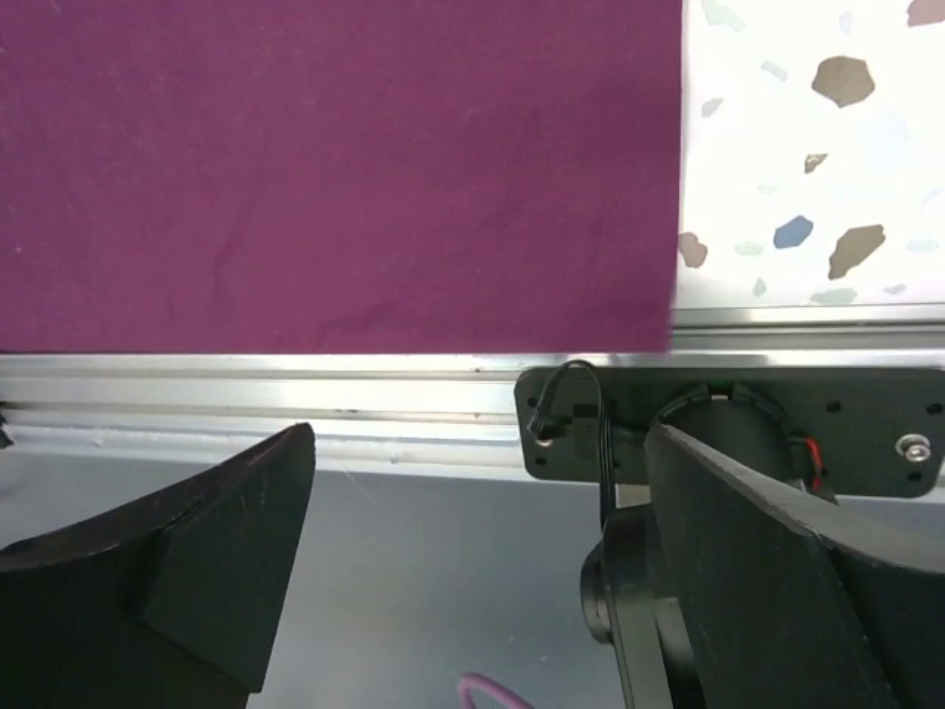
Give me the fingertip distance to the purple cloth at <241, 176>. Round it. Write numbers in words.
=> eight inches
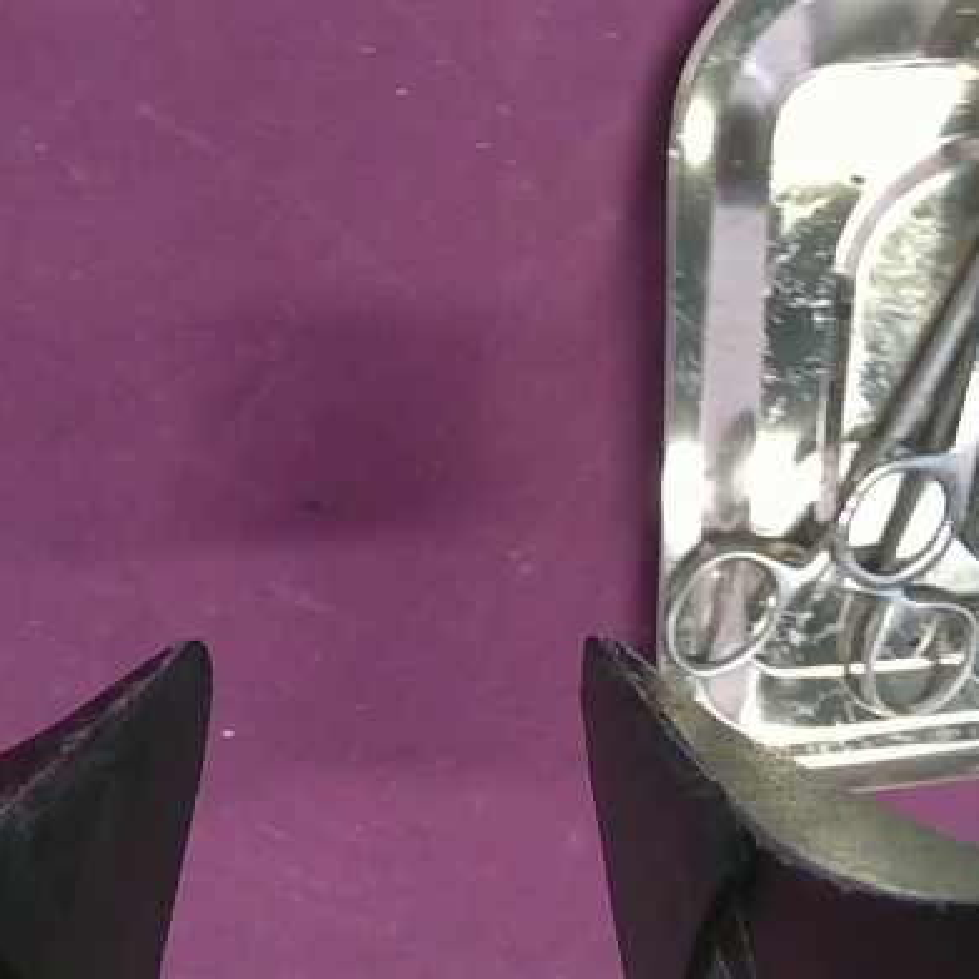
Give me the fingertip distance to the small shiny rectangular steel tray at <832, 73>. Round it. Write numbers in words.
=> five inches
